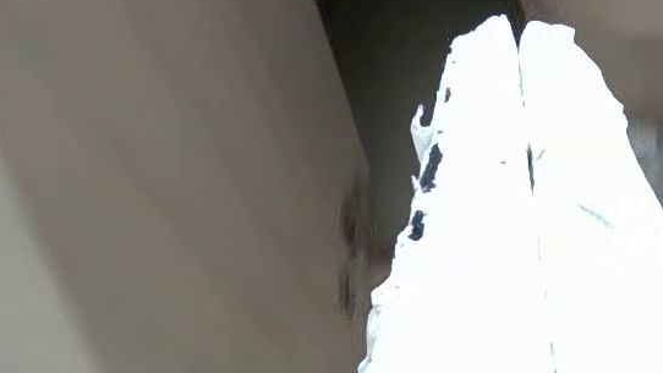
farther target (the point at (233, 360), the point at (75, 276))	point at (233, 360)
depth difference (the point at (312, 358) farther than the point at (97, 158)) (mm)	280
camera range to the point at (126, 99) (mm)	328
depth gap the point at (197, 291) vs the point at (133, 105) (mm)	78
